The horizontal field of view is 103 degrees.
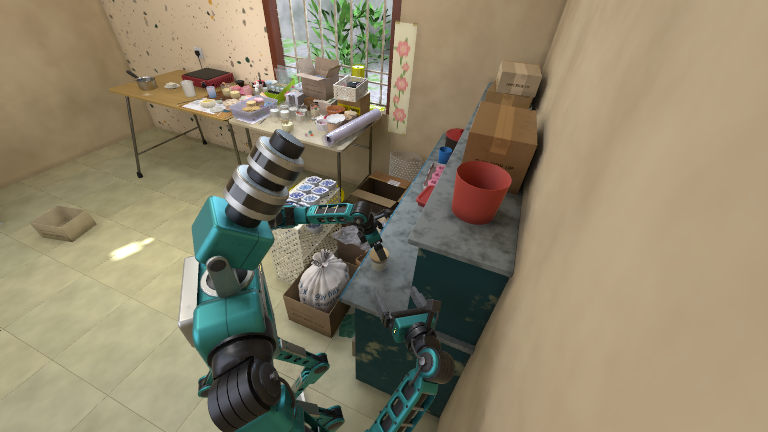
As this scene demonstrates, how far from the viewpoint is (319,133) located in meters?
2.083

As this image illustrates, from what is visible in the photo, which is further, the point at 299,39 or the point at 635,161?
the point at 299,39

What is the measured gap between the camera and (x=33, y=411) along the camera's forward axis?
4.619 feet

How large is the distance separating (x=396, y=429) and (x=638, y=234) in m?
0.552

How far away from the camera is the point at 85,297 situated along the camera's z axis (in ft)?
6.119

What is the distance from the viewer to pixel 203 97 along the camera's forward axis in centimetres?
244.5

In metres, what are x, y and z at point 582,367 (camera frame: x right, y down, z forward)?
(0.190, 0.145, 0.295)

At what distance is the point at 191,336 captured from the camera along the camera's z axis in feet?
1.907

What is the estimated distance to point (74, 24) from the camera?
2.724m

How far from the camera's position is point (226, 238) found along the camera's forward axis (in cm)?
52.4

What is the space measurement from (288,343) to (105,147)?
351.7 centimetres

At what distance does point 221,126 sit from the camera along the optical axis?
10.476 ft

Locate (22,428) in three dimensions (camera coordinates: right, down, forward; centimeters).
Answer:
(-158.9, 93.4, 135.8)

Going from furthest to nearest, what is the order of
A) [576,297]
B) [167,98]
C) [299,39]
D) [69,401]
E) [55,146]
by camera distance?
1. [299,39]
2. [55,146]
3. [167,98]
4. [69,401]
5. [576,297]

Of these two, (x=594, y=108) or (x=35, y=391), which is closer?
(x=594, y=108)

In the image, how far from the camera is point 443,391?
4.276 feet

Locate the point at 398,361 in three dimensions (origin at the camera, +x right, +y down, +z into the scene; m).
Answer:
(0.061, 0.614, 1.303)

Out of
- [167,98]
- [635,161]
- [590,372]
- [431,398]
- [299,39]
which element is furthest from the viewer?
[299,39]

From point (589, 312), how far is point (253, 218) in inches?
19.53

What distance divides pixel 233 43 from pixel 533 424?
310.6cm

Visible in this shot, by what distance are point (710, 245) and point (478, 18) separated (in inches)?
80.40

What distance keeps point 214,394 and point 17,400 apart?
1.815 meters

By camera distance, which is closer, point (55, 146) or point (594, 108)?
point (594, 108)
